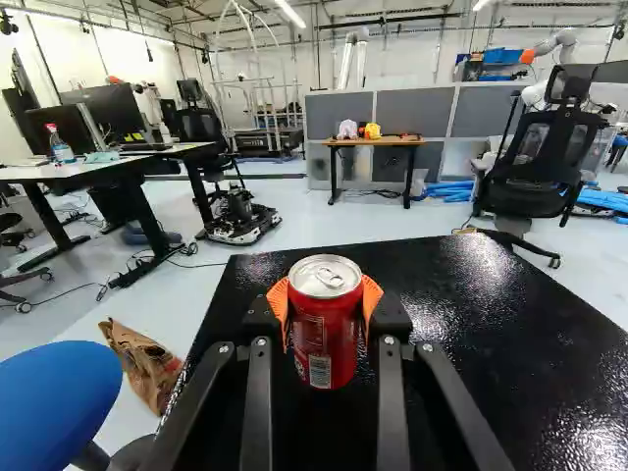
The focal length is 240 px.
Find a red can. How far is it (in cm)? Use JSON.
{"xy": [326, 325], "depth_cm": 16.4}
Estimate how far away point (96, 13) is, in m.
4.672
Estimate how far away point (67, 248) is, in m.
2.140
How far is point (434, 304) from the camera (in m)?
0.287
